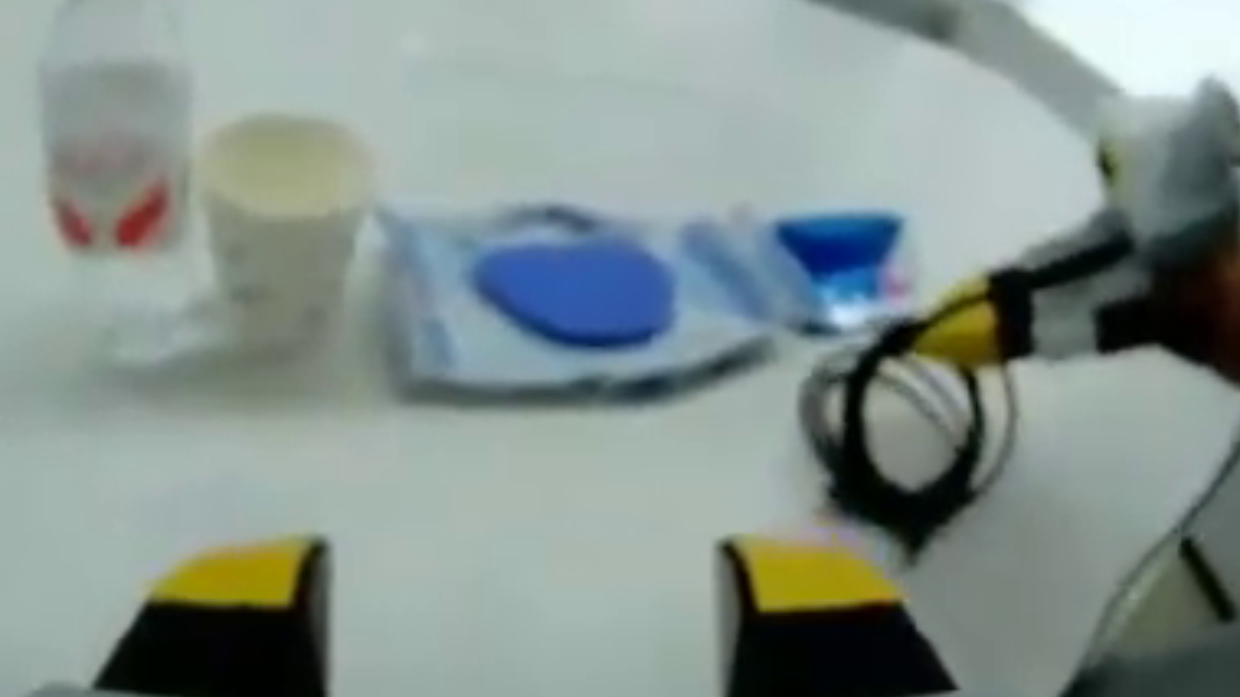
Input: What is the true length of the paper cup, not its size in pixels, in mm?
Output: about 92 mm
